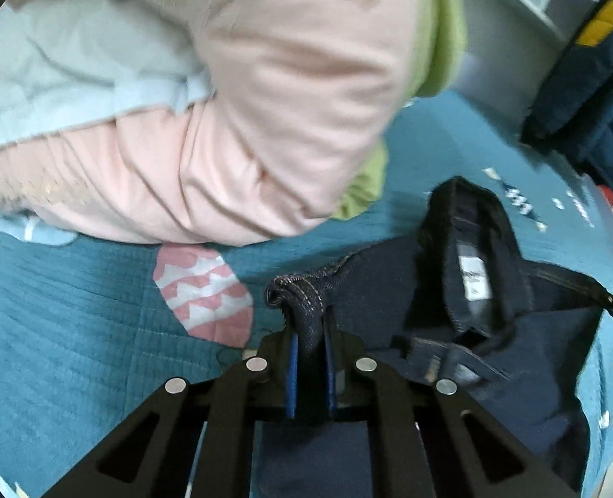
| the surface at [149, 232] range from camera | 7in |
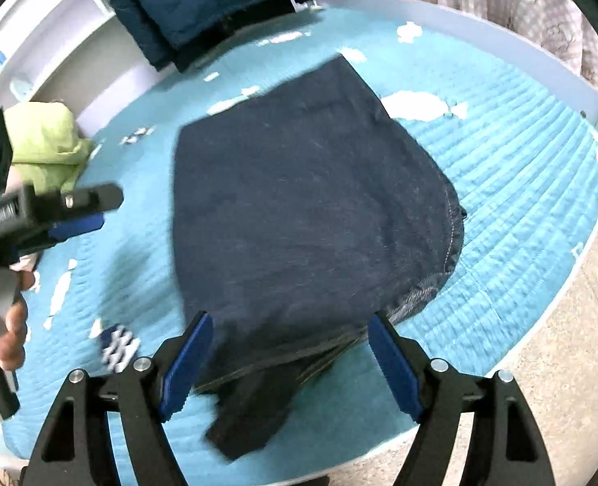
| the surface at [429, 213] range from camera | 6in |
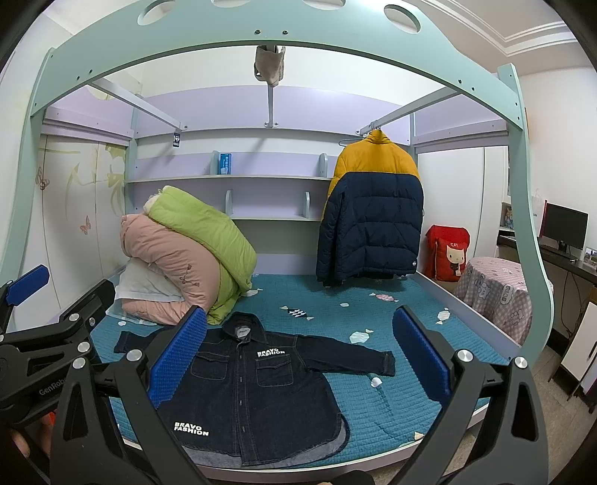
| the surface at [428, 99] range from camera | 23in |
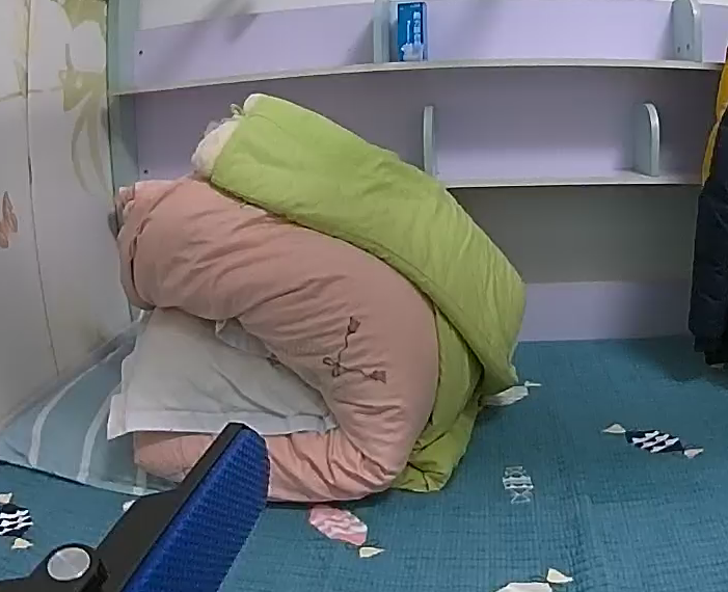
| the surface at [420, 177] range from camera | 41in |
